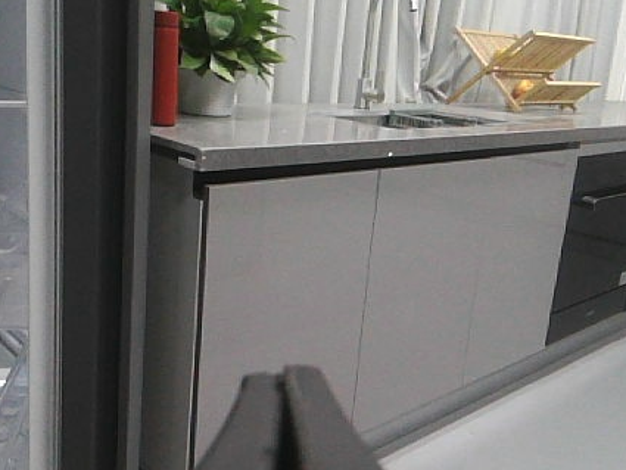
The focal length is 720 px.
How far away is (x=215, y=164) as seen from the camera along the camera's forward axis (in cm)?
113.5

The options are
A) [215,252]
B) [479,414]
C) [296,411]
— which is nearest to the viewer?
[296,411]

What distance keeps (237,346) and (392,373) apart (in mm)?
459

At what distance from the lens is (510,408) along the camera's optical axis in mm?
2116

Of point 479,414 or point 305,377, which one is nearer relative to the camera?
point 305,377

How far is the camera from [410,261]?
1536 millimetres

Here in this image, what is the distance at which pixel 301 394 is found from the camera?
105 mm

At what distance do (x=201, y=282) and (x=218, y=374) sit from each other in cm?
17.6

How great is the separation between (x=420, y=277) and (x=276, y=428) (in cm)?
149.9

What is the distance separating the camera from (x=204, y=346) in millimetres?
1188

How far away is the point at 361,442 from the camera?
89 millimetres

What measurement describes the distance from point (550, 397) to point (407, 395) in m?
0.828

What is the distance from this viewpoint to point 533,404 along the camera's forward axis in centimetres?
218.3

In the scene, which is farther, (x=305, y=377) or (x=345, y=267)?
(x=345, y=267)

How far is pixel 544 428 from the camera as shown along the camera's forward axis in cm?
209.5

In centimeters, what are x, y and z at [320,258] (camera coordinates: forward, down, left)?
(134.6, 4.4, -1.4)

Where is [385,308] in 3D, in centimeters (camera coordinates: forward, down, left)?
(150.6, 15.3, -14.9)
